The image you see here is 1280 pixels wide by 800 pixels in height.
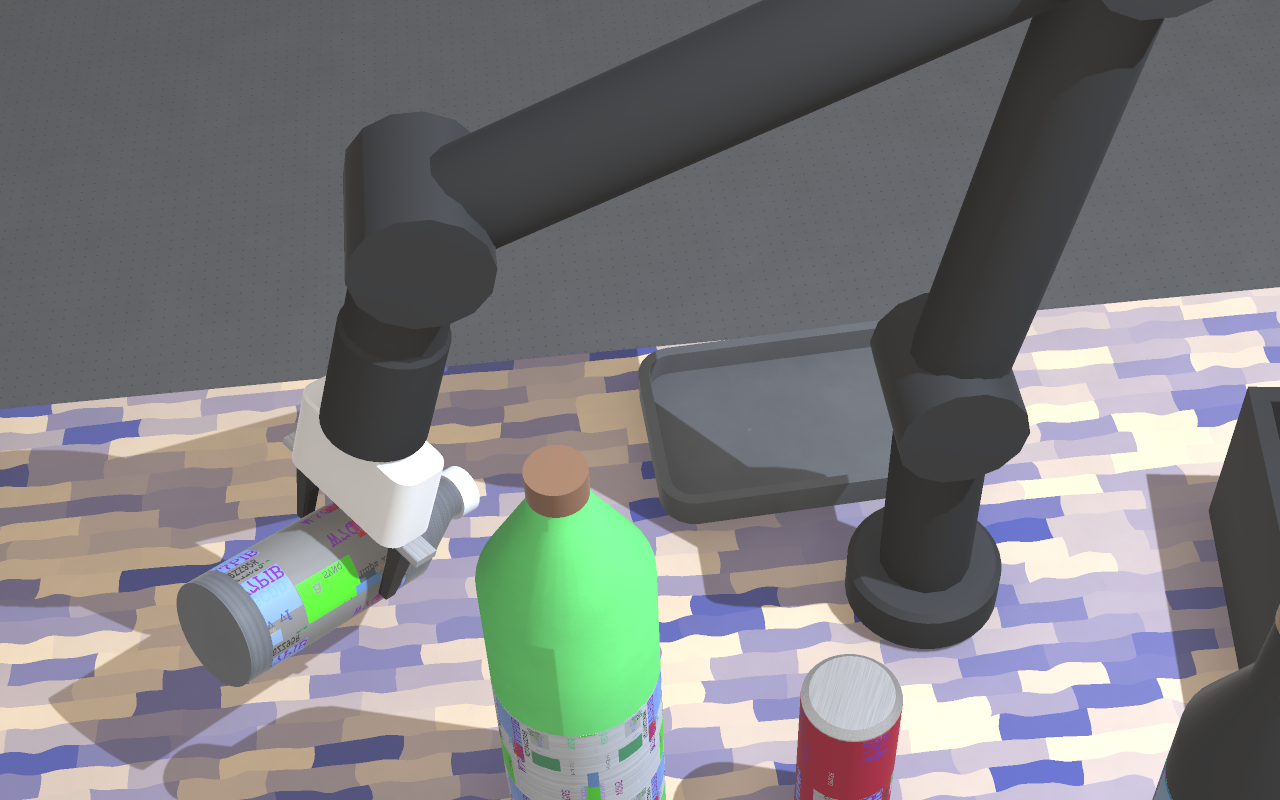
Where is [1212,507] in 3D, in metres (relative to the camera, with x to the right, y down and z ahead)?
(0.367, 0.069, 1.199)

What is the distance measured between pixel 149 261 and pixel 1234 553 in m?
1.51

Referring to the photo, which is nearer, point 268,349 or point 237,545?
point 237,545

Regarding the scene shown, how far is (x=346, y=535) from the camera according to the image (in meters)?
1.05

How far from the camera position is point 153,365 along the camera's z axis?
216.7 centimetres

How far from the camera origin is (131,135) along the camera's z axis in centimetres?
244.1

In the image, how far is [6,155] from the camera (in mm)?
2422

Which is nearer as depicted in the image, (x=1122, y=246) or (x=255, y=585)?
(x=255, y=585)

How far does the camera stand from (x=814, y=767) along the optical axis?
990 mm

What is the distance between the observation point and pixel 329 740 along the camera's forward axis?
1115mm

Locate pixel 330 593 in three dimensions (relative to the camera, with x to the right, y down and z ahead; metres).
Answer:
(-0.171, 0.107, 1.036)

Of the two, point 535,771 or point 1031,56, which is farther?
point 535,771

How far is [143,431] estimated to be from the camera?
1.28 metres

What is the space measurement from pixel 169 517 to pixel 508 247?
1.09 m

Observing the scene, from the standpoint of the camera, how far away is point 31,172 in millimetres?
2398

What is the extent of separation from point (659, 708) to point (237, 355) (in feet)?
4.29

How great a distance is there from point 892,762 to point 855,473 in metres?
0.26
